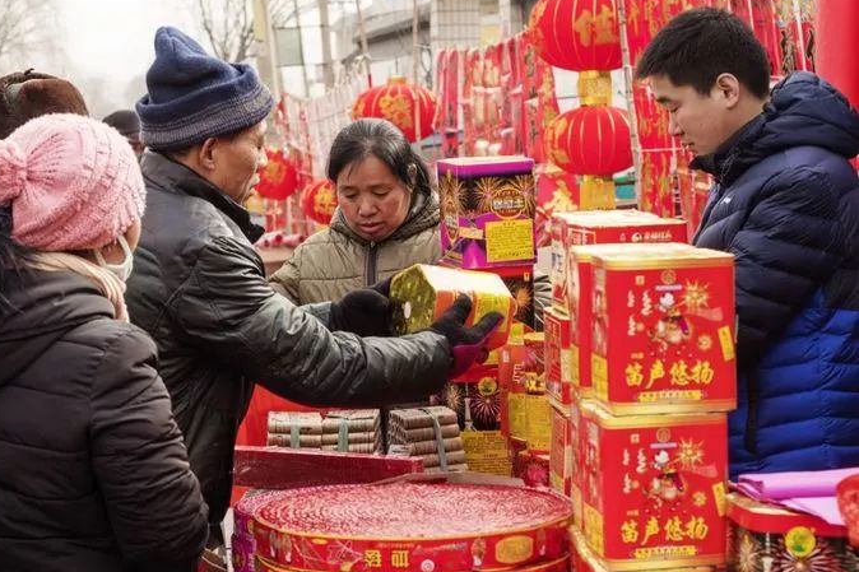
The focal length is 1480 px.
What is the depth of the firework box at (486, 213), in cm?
396.1
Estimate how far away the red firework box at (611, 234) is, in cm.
292.8
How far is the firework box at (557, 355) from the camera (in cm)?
286.1
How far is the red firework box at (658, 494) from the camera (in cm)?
235.5
